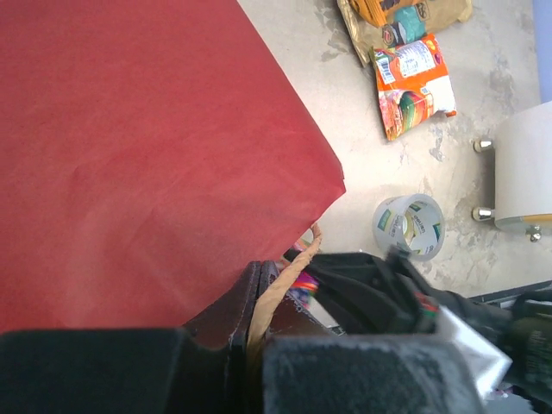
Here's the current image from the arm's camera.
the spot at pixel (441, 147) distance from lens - 56 cm.
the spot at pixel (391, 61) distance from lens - 49 cm.
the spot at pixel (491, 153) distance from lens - 63 cm.
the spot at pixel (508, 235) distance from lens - 64 cm.
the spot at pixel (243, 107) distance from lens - 20 cm.
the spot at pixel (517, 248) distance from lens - 65 cm.
